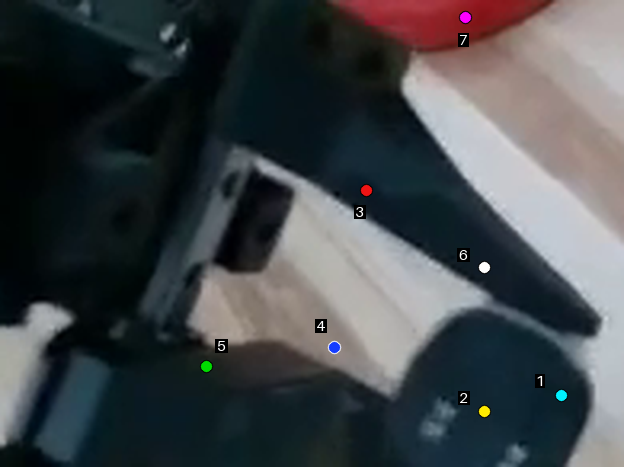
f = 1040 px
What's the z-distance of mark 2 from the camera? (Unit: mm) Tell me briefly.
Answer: From the lens, mark 2 is about 167 millimetres away.
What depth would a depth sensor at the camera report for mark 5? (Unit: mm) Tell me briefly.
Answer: The depth of mark 5 is 208 millimetres.
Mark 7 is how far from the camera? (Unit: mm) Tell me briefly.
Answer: The range from the camera to mark 7 is 454 millimetres.
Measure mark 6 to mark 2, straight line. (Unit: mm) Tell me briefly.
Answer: The segment joining mark 6 and mark 2 has a length of 27 millimetres.
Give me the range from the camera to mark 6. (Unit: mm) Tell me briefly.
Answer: From where the picture was taken, mark 6 is about 181 millimetres away.
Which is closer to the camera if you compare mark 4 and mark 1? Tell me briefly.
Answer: Of mark 1 and mark 4, the one nearer the lens is mark 1.
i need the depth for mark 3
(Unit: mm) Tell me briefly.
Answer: Mark 3 is at a depth of 186 millimetres.
